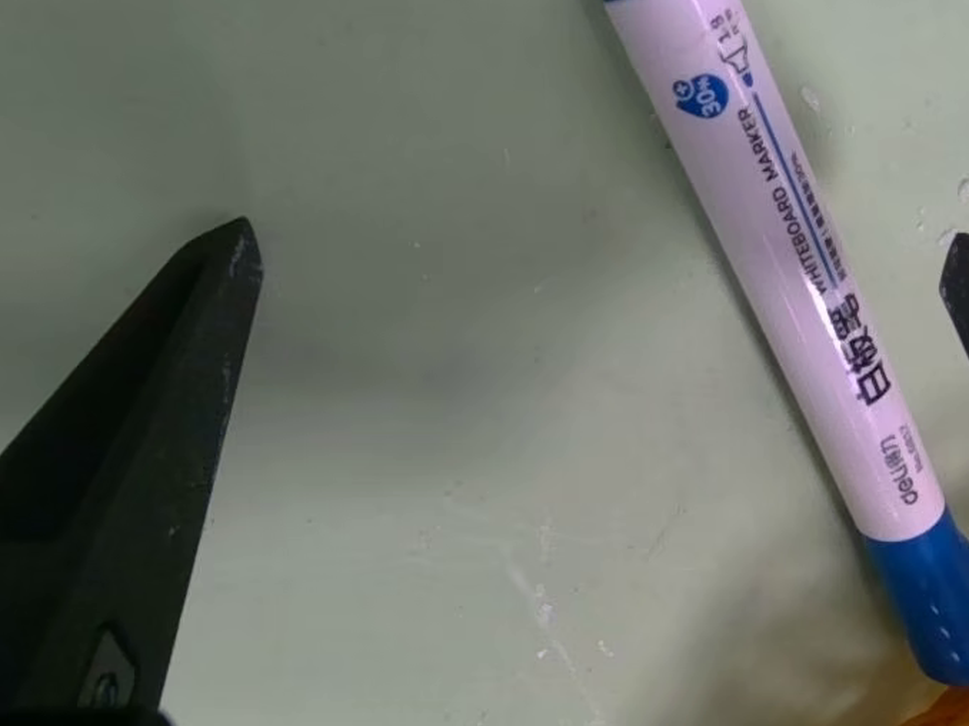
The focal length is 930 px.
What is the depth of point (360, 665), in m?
0.148
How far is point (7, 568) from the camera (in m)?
0.070
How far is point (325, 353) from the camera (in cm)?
13.3
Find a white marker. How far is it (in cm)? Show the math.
Location: (792, 287)
Endpoints: (756, 319), (852, 278)
Apparent size = sqrt((852 - 756)^2 + (319 - 278)^2) = 104 px
True size ≈ 1.5 cm
Distance = focal length * true size / apparent size = 930 * 1.5 / 104 = 13.4 cm
